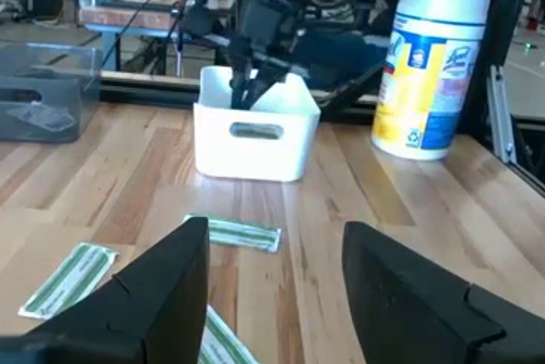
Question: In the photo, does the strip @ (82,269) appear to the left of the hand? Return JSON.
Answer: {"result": true}

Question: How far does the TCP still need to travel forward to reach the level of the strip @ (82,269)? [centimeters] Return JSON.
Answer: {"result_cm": 22.5}

